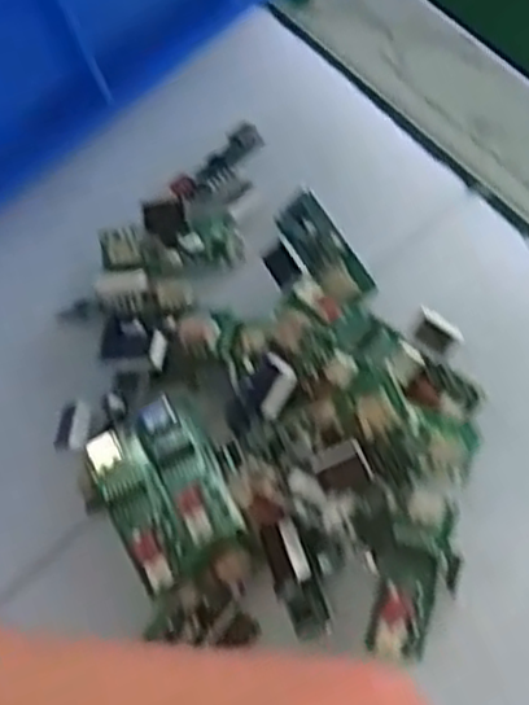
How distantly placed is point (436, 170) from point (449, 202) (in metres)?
0.012

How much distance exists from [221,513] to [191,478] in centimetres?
1.1

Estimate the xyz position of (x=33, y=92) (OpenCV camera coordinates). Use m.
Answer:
(-0.067, -0.075, 0.276)

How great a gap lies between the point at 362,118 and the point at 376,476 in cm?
11.2

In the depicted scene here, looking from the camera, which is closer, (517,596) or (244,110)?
(517,596)

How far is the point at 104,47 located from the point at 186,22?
0.094 feet

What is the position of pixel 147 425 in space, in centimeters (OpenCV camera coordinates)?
(-3.0, 1.8, 24.9)

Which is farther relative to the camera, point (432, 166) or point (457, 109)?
point (457, 109)

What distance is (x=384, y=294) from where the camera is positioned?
10.10 inches

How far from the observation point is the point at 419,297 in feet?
0.843

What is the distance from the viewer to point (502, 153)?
308 mm

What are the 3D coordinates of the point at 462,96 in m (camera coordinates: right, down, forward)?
(0.067, -0.087, 0.316)

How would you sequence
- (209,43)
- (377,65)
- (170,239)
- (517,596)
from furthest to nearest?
(377,65) → (209,43) → (170,239) → (517,596)

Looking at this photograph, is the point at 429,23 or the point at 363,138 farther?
the point at 429,23

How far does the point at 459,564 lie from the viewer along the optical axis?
0.765 ft

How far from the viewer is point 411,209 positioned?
0.880ft

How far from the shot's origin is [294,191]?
0.272 meters

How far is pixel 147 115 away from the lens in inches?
11.52

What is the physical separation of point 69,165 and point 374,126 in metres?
0.094

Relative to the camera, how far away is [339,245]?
26.4cm

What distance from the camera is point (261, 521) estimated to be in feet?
0.740

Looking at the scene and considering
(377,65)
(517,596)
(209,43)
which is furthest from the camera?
(377,65)

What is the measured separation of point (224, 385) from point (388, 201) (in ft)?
0.234
